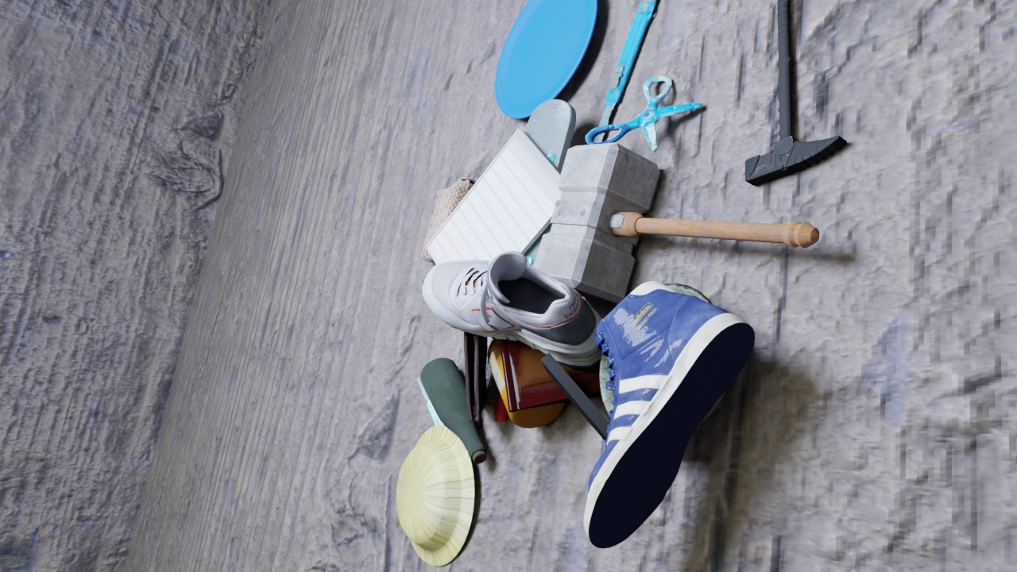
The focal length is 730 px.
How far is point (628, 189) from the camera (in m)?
0.685
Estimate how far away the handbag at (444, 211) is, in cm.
110.0
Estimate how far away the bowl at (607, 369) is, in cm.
71.1
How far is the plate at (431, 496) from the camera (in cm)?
98.2
